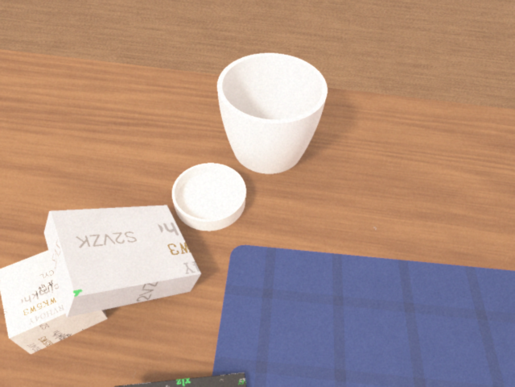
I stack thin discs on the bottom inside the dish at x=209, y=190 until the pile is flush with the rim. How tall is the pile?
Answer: About 0.4 inches.
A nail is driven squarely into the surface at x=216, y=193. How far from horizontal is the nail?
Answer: About 90 degrees.
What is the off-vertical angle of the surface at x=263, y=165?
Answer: About 14 degrees.
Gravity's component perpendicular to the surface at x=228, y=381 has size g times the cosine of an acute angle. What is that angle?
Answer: About 13 degrees.
